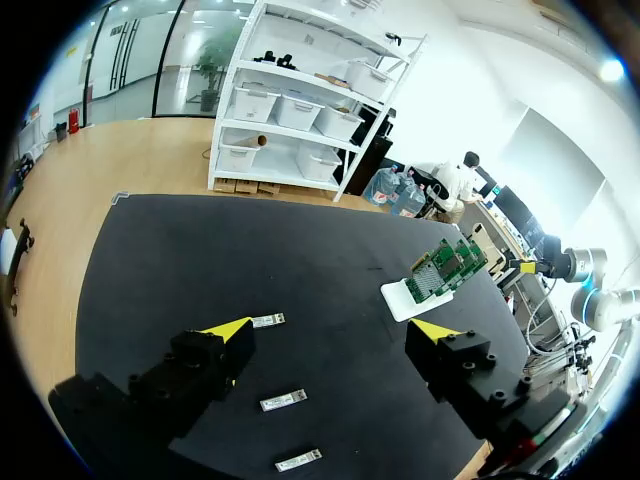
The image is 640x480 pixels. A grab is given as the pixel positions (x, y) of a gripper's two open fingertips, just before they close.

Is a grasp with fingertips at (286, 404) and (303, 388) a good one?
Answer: No

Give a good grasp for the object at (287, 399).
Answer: [[277, 387], [288, 412]]

